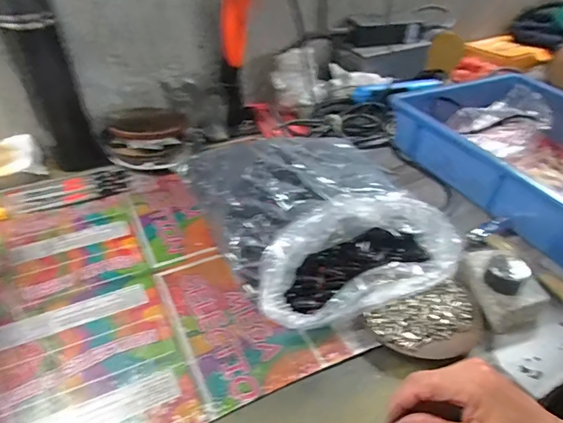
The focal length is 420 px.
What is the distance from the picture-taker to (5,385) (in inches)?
13.50

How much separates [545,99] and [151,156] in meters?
0.645

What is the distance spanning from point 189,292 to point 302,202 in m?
0.158

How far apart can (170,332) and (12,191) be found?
1.097ft

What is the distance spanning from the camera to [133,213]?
54.2 cm

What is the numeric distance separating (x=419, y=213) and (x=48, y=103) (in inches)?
19.02

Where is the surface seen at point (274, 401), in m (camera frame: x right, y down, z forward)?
(-0.006, 0.160, 0.338)

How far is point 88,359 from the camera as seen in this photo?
14.35 inches

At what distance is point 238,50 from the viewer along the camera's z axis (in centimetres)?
64.6

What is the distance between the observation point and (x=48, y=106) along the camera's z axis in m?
0.564

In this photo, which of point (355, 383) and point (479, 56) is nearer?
point (355, 383)

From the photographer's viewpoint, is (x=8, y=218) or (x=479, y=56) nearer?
(x=8, y=218)

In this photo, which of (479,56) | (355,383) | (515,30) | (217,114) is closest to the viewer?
(355,383)

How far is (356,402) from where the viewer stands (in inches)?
13.24

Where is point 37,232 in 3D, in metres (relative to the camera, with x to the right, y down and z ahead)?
(-0.289, 0.026, 0.501)

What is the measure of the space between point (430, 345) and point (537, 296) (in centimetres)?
12.9

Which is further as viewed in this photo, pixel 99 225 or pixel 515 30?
pixel 515 30

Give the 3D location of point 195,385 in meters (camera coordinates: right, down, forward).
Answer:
(-0.074, 0.150, 0.347)

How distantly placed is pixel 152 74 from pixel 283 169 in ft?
0.989

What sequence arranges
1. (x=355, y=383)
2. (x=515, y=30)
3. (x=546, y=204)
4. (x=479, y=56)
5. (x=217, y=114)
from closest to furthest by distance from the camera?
1. (x=355, y=383)
2. (x=546, y=204)
3. (x=217, y=114)
4. (x=479, y=56)
5. (x=515, y=30)

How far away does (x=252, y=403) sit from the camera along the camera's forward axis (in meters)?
0.334

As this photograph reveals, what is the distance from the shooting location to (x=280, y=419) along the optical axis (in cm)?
32.5

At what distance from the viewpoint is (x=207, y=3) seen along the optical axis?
2.152 feet
